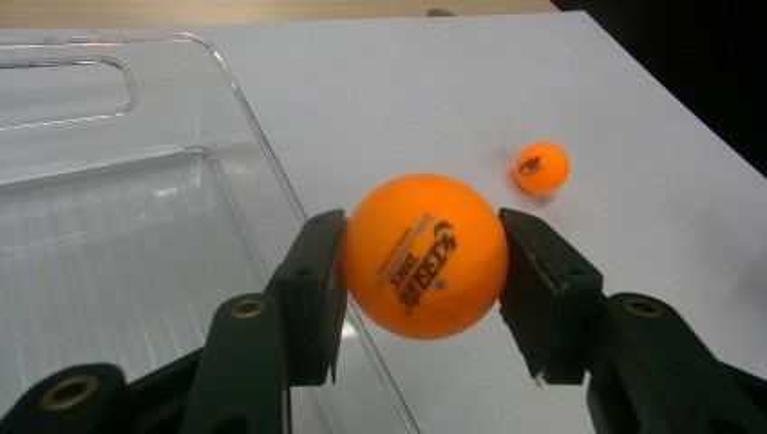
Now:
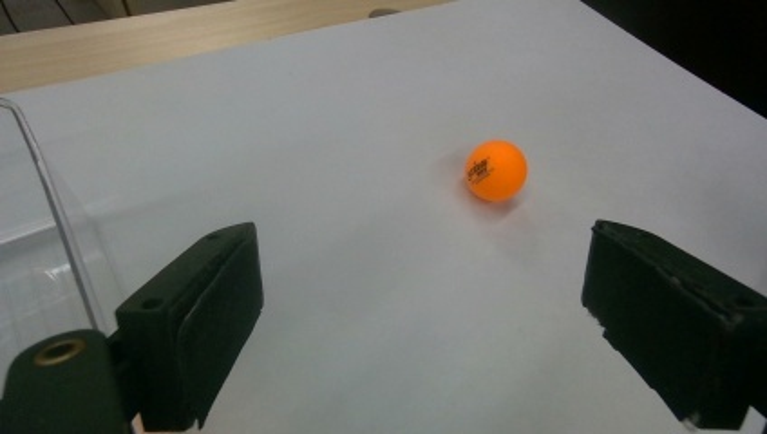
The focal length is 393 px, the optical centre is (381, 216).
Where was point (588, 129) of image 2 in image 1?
[610, 147]
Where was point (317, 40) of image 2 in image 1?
[389, 28]
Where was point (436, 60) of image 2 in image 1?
[489, 65]
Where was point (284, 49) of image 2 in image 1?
[362, 31]
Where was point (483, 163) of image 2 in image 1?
[536, 160]
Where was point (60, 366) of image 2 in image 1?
on the gripper
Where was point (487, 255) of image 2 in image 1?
hidden
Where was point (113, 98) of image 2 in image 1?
[218, 48]
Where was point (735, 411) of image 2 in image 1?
on the gripper
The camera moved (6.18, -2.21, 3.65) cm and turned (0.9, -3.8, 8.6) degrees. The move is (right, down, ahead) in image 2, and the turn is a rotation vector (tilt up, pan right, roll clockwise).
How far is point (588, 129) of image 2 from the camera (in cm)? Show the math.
Same point in image 1: (610, 147)
Lens distortion: small
Without the rotation = (610, 147) rotated by (-0.9, 3.8, -8.6) degrees = (632, 114)
Shift in x = 632 − 588 = 44 px
Pixels from centre = 632 − 381 = 251 px
Depth = (focal length × move right − pixels from centre × move ahead) / shift = (393 × 6.18 − 251 × 3.65) / 44 = (2428.74 − 916.15) / 44 = 1512.59 / 44 = 34.4 cm
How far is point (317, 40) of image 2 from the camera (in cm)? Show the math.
Same point in image 1: (389, 28)
Lens distortion: small
Without the rotation = (389, 28) rotated by (-0.9, 3.8, -8.6) degrees = (387, 34)
Shift in x = 387 − 317 = 70 px
Pixels from centre = 387 − 381 = 6 px
Depth = (focal length × move right − pixels from centre × move ahead) / shift = (393 × 6.18 − 6 × 3.65) / 70 = (2428.74 − 21.9) / 70 = 2406.84 / 70 = 34.4 cm
